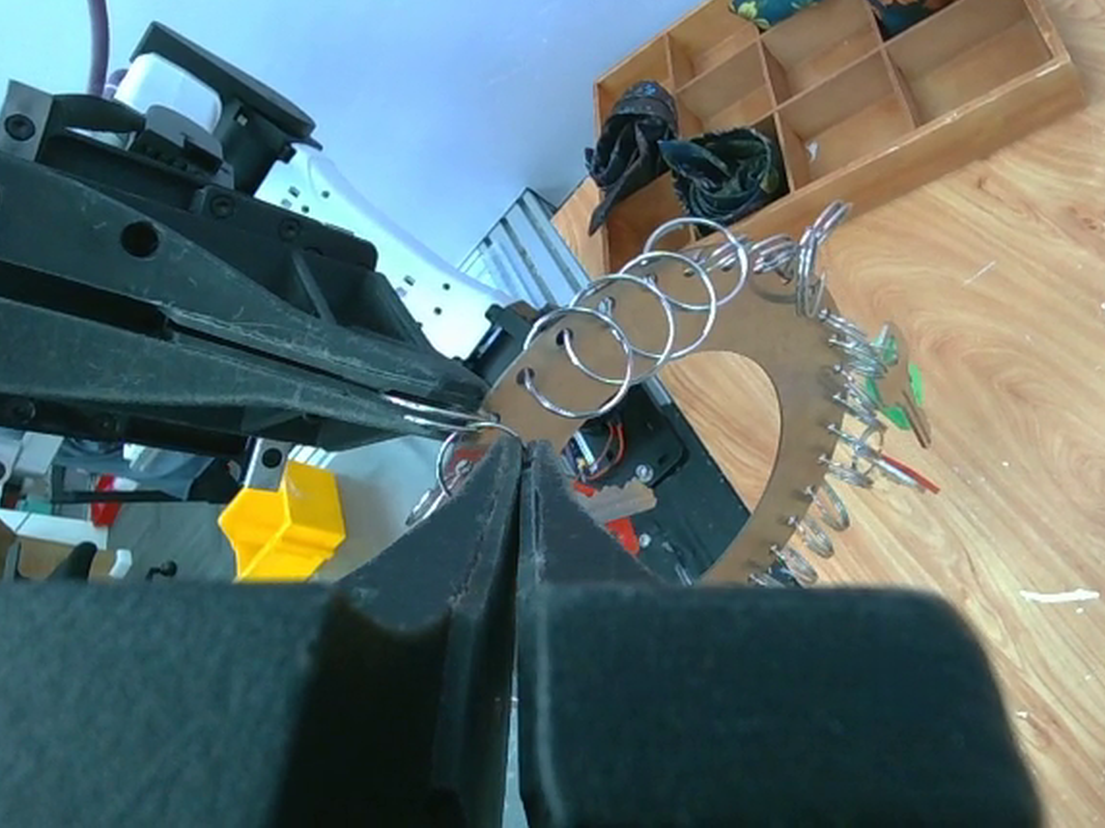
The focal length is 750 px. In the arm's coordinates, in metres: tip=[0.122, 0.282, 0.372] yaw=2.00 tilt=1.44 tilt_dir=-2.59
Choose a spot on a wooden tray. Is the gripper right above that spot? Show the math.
Wooden tray: at (949, 134)
Going straight down, the gripper lands at: (1008, 665)
Offset right in the image ≈ 0.061 m (measured parallel to the ground, though from here the point appears left of the landing spot)
Offset up in the image ≈ 0.308 m
Image right, in the arm's axes = (cos(yaw), sin(yaw)) = (cos(2.00), sin(2.00)) = (-0.416, 0.909)
Image up, in the arm's axes = (-sin(yaw), cos(yaw)) = (-0.909, -0.416)
Move = offset right × image right + offset up × image up = 0.061 × (-0.416, 0.909) + 0.308 × (-0.909, -0.416) = (-0.305, -0.073) m
New position = tip + move = (0.122, 0.282) + (-0.305, -0.073) = (-0.183, 0.209) m
Distance to move = √((-0.305)² + (-0.073)²) = 0.314 m
Lined up (within 0.02 m)? 0.314 ≥ 0.02, so no
